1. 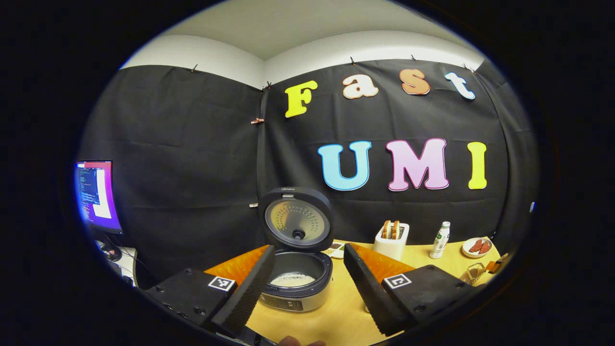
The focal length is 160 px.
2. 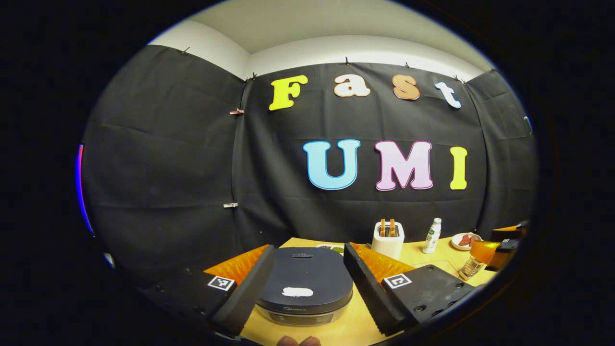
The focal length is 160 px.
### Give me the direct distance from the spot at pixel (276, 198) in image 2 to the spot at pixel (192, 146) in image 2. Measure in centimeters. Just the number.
63.8

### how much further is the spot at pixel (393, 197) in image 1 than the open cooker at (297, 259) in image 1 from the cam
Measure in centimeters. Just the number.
30.5

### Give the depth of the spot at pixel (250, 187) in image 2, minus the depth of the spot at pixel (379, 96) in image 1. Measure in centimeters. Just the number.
22.1

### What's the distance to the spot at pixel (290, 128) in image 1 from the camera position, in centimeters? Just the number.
108.3

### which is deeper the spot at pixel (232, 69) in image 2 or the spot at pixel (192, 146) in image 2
spot at pixel (232, 69) in image 2

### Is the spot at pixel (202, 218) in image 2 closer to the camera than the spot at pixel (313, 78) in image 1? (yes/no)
Yes.

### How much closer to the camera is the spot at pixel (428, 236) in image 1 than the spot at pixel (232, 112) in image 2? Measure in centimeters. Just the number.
35.8

